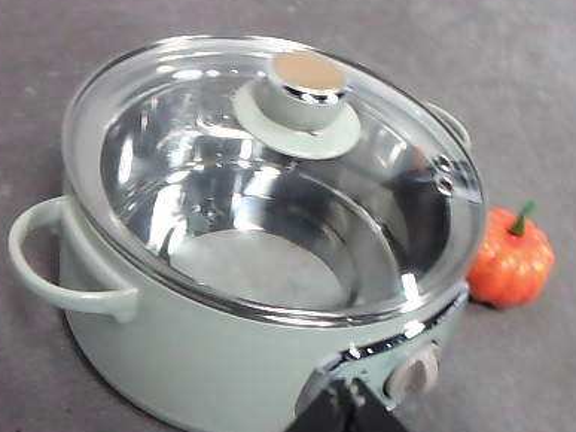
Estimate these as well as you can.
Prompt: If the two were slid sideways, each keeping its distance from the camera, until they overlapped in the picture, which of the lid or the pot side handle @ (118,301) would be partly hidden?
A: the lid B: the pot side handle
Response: A

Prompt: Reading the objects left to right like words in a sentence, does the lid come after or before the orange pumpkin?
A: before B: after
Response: A

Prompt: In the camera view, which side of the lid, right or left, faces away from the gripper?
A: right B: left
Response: B

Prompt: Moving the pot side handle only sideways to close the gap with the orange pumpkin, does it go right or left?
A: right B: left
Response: A

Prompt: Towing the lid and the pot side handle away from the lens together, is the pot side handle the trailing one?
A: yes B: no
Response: A

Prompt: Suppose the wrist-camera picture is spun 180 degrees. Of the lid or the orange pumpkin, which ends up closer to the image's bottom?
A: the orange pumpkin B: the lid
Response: B

